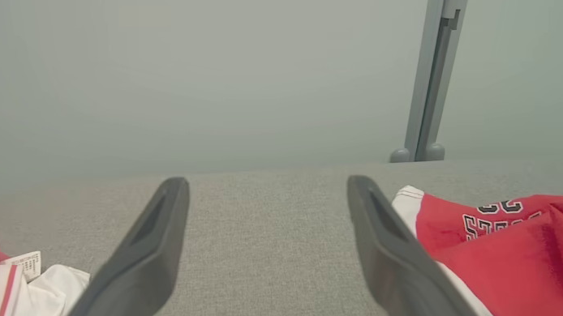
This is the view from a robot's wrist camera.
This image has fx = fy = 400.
Not the pixel distance, the real one: how far is pixel (16, 34) from pixel (121, 66) in meters? Tell me briefly.

approx 0.161 m

what is distance of pixel (121, 66) to the camera
Report lengths in meters. Tell me briefly.

It's about 0.654 m away.

Pixel (272, 101) — depth in meters? Tell me briefly.

Approximately 0.721 m.

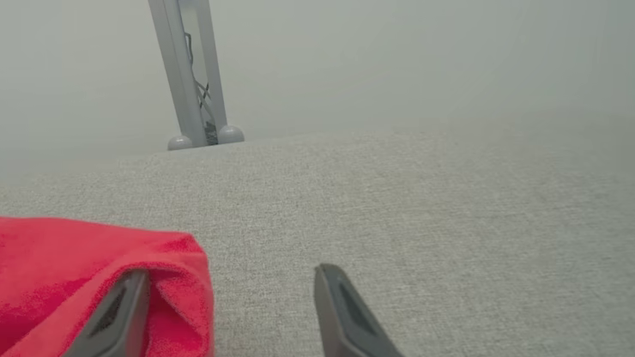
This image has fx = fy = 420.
Not the pixel distance, the real one: how far is pixel (515, 206) from pixel (20, 326) in meters? Tell me briefly.

approx 0.246 m

what is distance of pixel (477, 218) to the camera
Report lengths in meters. Tell me briefly.

It's about 0.247 m away.

Pixel (127, 97) — depth in meters? Tell me briefly.

Approximately 0.572 m.

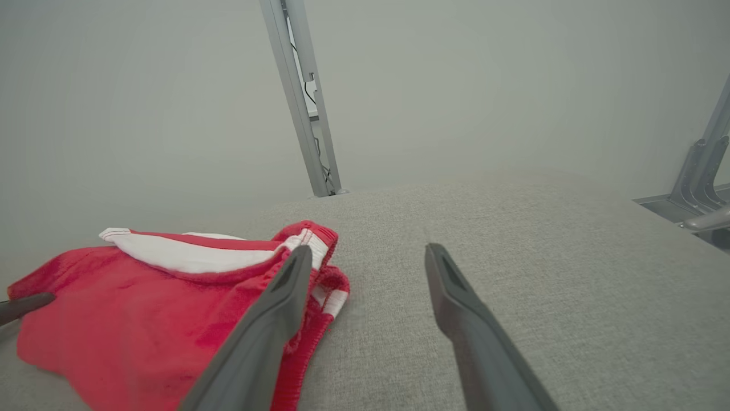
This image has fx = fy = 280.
Not the pixel distance, the real one: how far is pixel (669, 141) from the garment near (142, 308) in meters? Tell me briefly.

approx 1.079 m

what is distance of pixel (534, 336) to the camera
Report lengths in meters. Tell me briefly.

It's about 0.166 m away.

The garment near (142, 308) — depth in meters? Tell me briefly.

Approximately 0.203 m.

